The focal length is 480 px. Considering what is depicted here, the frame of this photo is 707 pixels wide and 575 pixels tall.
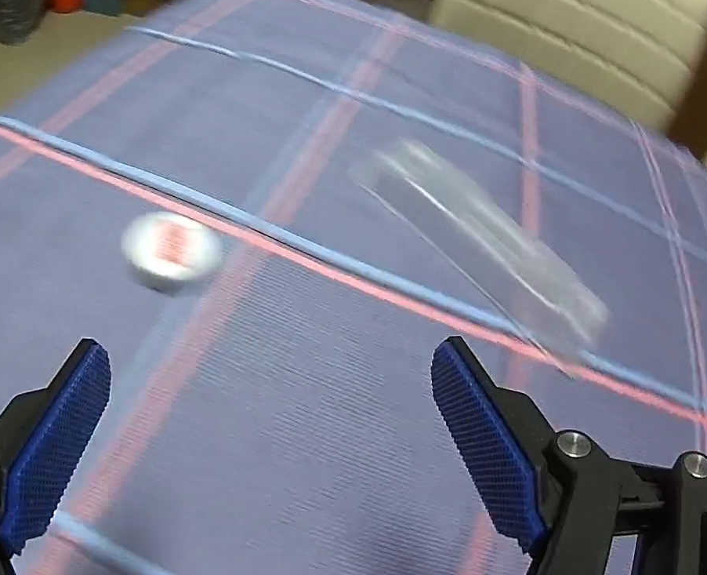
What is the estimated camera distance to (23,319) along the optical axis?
180 mm

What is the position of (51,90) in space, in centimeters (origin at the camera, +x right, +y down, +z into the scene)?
(-21.4, -13.8, 27.5)

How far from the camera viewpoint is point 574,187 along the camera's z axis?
353 mm

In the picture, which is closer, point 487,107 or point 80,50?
point 487,107

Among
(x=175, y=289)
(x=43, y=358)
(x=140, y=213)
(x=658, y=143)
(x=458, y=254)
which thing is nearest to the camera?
(x=43, y=358)

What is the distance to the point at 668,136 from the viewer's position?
600 mm

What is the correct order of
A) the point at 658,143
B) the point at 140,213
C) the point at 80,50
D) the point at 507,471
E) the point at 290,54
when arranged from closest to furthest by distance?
the point at 507,471
the point at 140,213
the point at 290,54
the point at 658,143
the point at 80,50

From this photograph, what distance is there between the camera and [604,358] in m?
0.26

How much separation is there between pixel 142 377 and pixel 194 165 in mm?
134

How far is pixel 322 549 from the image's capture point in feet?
0.54

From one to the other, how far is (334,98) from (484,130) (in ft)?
0.41

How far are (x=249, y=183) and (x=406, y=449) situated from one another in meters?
0.17

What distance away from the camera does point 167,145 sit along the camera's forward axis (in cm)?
26.8

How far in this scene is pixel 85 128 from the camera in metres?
0.26

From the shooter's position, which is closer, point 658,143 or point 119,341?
point 119,341

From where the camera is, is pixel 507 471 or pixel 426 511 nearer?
pixel 507 471

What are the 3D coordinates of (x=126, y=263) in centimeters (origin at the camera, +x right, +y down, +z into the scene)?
(-10.8, -1.0, 21.4)

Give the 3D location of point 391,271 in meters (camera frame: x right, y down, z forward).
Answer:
(0.020, -0.008, 0.254)

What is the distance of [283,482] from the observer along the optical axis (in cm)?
17.7

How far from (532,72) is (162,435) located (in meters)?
0.50

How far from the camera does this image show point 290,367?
0.681 ft

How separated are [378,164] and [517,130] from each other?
0.554 feet

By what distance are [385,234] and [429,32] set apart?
0.32 m
